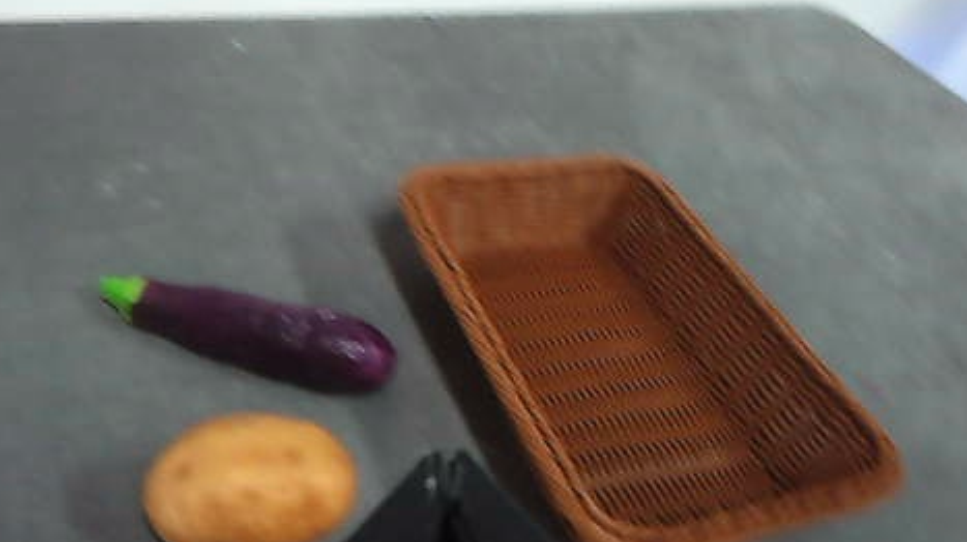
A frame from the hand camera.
> Zoomed in at the top of this image and scrolling down, which of the potato seen at <249, 483> or the eggplant seen at <303, 344> comes into view first?
The eggplant
> Placing a thin print of this photo face up on a lightbox and looking down, which side would the basket seen at <686, 431> appear on: left or right?
Right
